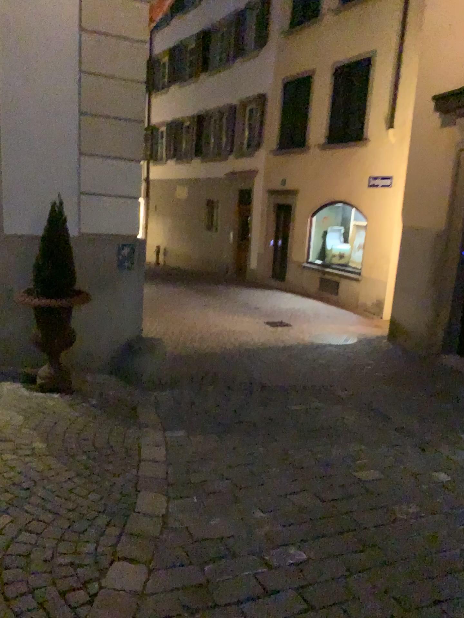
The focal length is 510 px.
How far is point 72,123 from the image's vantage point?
4.14m

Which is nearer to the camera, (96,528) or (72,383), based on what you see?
(96,528)

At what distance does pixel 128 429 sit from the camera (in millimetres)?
3400

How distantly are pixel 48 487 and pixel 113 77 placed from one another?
10.5 ft

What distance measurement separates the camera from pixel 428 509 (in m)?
2.69

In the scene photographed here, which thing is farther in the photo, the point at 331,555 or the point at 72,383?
the point at 72,383

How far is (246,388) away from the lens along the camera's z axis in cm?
464

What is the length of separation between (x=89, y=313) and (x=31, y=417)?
1.37 m

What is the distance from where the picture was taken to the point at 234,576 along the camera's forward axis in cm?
208

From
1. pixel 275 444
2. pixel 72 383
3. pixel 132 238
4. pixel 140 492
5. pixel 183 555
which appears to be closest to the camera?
pixel 183 555

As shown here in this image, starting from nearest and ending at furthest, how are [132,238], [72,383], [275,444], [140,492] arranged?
[140,492] < [275,444] < [72,383] < [132,238]

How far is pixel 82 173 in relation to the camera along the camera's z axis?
13.9 ft

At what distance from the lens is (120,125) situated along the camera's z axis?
14.1 feet

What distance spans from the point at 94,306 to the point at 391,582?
3223 mm

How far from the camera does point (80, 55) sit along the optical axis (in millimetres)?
4055

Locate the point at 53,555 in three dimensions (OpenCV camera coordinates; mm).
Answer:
(-711, 1012, 2049)

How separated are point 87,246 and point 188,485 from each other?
2.39 m

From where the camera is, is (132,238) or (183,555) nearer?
(183,555)

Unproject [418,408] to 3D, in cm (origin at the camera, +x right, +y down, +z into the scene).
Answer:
(158, 89, 433)

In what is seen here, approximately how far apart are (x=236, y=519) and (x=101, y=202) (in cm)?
290

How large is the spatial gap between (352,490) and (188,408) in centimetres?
156

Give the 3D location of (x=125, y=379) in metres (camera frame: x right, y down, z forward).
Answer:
(-0.92, 0.67, 4.47)

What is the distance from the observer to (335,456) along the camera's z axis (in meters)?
3.28
